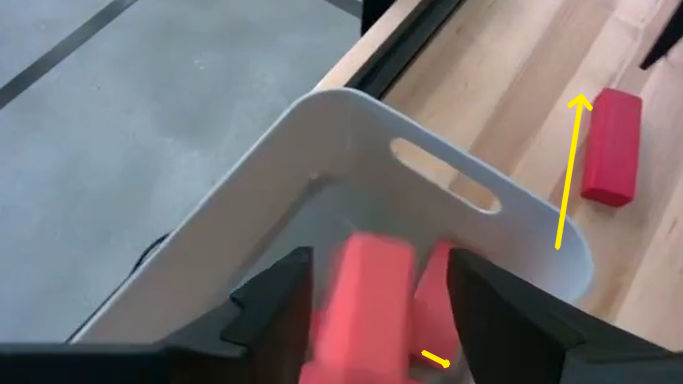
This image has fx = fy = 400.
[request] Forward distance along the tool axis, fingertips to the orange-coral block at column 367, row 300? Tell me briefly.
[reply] 6.2 cm along the approach axis.
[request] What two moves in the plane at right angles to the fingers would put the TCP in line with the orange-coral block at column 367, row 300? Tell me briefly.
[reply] Roughly 0.3 cm to the left and 5.3 cm down.
